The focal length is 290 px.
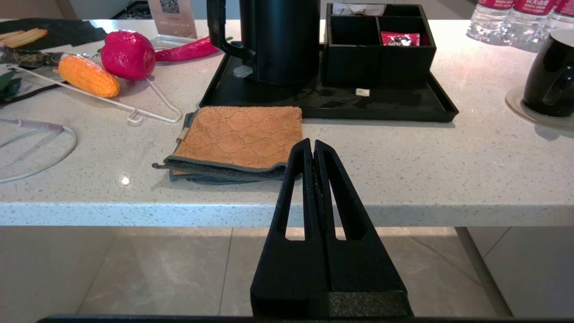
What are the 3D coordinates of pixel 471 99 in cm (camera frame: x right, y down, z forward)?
(28.9, -10.6, 46.2)

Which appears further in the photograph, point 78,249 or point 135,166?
point 78,249

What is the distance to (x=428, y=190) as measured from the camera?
31.2cm

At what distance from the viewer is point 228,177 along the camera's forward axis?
0.988ft

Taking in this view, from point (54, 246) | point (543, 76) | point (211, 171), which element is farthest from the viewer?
point (54, 246)

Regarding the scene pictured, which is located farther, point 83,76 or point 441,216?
point 83,76

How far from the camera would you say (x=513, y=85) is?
0.500m

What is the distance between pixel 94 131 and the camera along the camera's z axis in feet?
1.265

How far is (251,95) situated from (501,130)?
0.358m

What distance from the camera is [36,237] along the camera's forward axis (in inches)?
35.63

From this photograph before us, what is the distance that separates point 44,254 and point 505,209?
3.978 feet

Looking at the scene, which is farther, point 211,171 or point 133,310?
point 133,310

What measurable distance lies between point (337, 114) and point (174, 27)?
1.423ft

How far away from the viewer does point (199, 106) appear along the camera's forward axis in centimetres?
41.2

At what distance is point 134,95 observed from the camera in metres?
0.454

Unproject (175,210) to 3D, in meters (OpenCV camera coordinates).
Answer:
(-0.115, 0.045, 0.298)

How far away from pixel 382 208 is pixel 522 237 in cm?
96.3

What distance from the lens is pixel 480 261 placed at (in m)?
1.206

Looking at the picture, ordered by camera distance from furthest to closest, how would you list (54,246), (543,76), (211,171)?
1. (54,246)
2. (543,76)
3. (211,171)

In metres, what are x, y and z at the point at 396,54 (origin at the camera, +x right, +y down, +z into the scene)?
(0.168, -0.174, 0.455)

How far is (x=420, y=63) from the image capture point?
0.462m

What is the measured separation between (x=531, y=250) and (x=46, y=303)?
1558mm

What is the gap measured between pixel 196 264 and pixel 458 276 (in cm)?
105.7
